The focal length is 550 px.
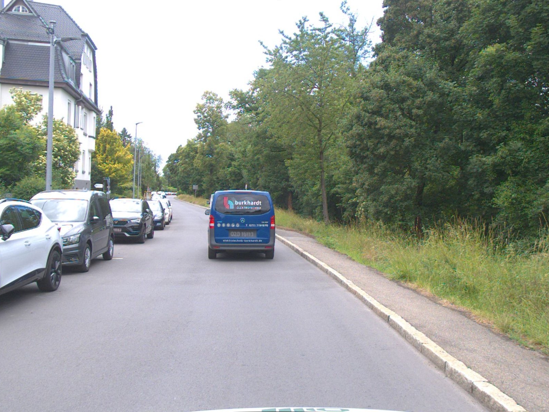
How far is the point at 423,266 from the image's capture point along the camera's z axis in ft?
35.8

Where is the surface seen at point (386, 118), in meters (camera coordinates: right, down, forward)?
(4.19, -3.13, 20.73)

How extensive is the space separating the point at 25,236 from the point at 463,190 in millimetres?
17876

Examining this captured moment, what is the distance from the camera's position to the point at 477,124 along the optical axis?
1878cm

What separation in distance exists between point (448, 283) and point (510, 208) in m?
7.87

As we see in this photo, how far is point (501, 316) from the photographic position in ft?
22.5

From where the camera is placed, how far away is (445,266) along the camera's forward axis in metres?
10.4

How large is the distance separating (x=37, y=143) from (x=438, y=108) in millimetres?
21043

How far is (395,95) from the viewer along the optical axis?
2064cm

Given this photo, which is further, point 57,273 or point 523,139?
point 523,139

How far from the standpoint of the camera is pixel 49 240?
9.54m

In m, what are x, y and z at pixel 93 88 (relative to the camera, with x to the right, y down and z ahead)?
(-17.52, -10.87, 53.56)

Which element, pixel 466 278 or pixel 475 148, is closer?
pixel 466 278

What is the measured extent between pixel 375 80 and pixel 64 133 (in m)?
22.8

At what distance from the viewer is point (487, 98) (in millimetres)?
18376

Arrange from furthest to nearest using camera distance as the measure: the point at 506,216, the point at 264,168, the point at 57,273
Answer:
1. the point at 264,168
2. the point at 506,216
3. the point at 57,273

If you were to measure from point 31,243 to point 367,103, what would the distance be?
15346 millimetres

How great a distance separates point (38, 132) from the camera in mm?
35069

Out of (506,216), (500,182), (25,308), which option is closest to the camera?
(25,308)

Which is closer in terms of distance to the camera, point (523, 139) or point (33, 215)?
point (33, 215)

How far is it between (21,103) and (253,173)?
1703 inches

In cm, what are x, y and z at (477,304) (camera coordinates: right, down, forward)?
(290, 133, 789)

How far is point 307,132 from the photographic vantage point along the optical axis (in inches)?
1421
